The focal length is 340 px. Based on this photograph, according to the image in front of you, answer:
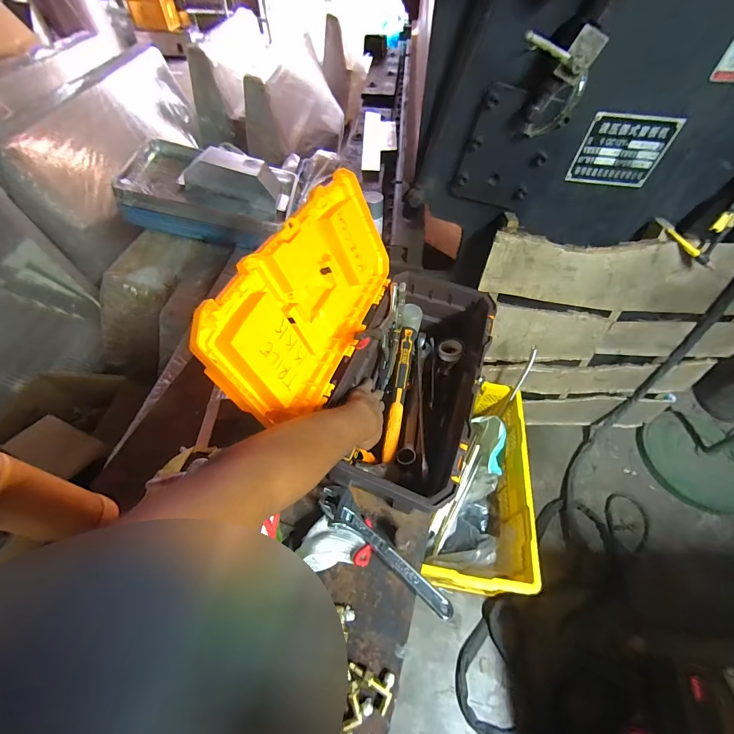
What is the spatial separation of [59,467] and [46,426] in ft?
0.500

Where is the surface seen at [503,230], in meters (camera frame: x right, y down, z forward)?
(0.364, -0.364, 0.912)

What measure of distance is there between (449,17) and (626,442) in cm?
160.6

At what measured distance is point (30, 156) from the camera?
4.235 ft

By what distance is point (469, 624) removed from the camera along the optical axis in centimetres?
109.1

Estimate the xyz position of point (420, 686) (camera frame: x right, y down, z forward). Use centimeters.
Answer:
(15.8, 94.9, 101.5)

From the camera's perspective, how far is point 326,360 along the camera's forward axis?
55.4 cm

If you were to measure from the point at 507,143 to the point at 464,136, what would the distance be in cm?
10.1

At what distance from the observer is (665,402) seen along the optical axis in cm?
144.7

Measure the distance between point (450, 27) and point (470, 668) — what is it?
161.8 centimetres

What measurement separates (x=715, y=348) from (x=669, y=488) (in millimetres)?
626

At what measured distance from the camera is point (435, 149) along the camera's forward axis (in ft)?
2.698

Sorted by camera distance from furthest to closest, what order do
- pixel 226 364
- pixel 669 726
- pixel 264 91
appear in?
1. pixel 264 91
2. pixel 669 726
3. pixel 226 364

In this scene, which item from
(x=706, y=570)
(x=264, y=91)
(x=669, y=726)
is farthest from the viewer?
(x=264, y=91)

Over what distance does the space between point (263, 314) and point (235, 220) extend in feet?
3.590

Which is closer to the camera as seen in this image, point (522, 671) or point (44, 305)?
point (522, 671)

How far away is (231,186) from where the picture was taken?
1.272 m

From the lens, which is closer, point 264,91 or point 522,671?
point 522,671

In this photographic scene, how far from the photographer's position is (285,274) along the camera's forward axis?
0.471m

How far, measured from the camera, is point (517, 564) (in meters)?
1.005

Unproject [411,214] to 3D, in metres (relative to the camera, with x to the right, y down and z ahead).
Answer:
(0.153, -0.528, 1.182)

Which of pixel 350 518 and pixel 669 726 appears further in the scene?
pixel 669 726

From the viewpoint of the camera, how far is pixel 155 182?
121.3cm
